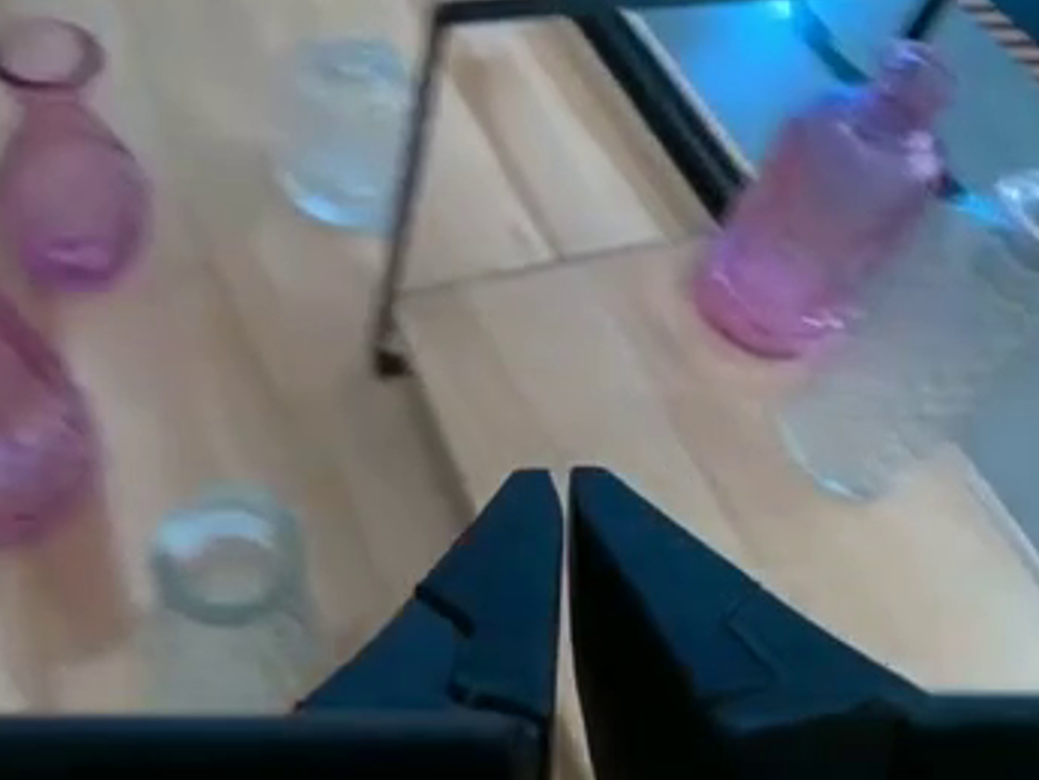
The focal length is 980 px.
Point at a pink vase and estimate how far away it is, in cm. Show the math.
Position in the image: (835, 200)
Opposite edges: (729, 339), (936, 57)
Size in pixels = √((936 - 729)² + (339 - 57)²) = 350 px
Actual size ≈ 13.0 cm
Distance = focal length · actual size / size in pixels = 980 · 13.0 / 350 = 36.4 cm
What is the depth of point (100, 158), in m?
0.373
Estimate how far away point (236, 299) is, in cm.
42.6
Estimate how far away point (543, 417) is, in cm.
36.9
